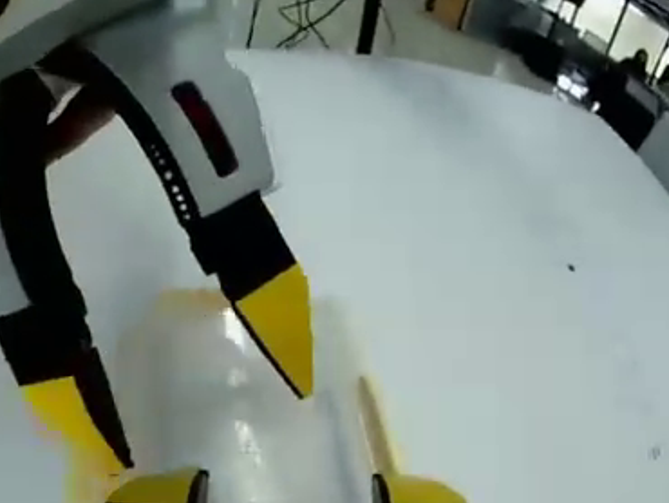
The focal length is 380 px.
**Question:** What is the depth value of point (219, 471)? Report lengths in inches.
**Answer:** 7.2 in

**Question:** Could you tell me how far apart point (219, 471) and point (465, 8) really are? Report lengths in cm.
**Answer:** 531.5 cm

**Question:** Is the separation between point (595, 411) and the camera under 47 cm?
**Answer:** yes

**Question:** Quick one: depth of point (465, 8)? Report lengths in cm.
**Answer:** 397.3 cm

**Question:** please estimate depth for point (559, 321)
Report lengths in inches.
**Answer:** 12.1 in

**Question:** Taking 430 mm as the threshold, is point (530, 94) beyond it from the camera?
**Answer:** yes

